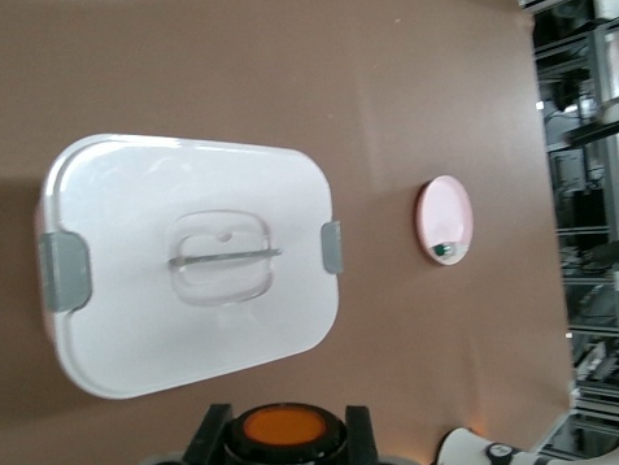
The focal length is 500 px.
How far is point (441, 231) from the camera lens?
1036 millimetres

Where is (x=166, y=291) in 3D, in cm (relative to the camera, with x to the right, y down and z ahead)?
(-13.5, 5.6, 47.5)

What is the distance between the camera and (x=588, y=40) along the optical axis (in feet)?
6.194

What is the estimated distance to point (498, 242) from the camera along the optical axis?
120.9 cm

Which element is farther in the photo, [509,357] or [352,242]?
[509,357]

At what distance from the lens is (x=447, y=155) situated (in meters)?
1.077

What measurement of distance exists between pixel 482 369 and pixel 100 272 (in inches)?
37.00

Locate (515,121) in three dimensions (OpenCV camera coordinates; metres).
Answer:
(0.531, -0.285, 1.297)

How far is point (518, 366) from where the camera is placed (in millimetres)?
1244

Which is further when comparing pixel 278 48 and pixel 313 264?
pixel 278 48

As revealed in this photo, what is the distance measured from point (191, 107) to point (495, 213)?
80.6 cm

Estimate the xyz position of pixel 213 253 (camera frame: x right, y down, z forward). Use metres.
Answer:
(-0.097, 0.022, 0.513)

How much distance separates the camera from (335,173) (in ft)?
2.793

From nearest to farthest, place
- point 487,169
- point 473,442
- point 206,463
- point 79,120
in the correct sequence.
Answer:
1. point 206,463
2. point 79,120
3. point 473,442
4. point 487,169

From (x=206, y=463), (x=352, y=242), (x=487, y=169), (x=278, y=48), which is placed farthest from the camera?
(x=487, y=169)

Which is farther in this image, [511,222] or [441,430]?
[511,222]

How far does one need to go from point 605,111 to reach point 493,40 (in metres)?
0.954

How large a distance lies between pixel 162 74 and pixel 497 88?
88.8 cm

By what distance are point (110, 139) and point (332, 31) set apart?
0.532 meters

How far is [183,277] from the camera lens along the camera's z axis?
0.488 metres

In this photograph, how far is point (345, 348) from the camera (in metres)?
0.842

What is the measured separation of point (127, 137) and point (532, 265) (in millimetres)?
1156

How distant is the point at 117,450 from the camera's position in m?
0.582
